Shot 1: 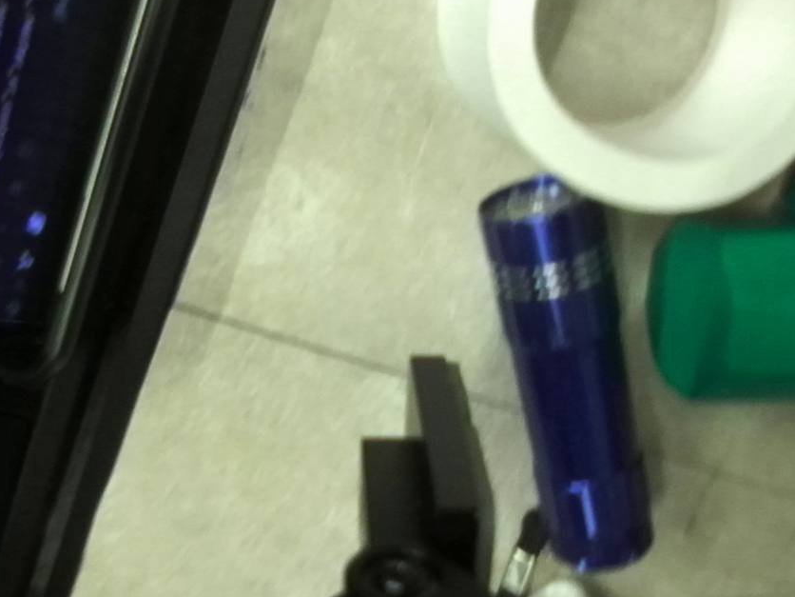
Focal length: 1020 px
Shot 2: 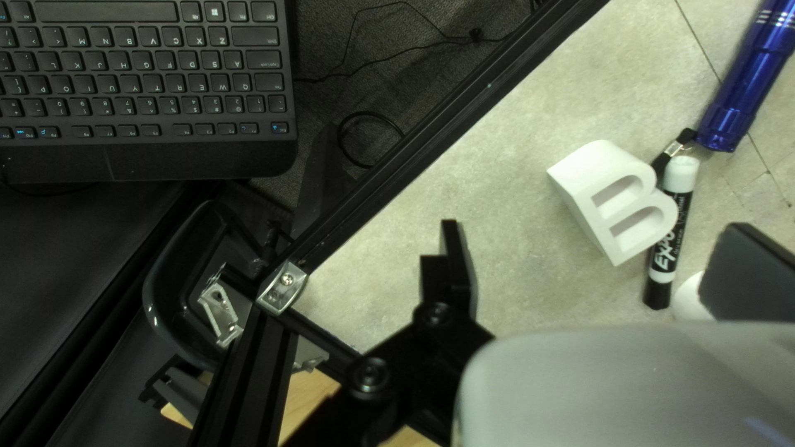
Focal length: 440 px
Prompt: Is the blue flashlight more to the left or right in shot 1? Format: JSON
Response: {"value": "right"}

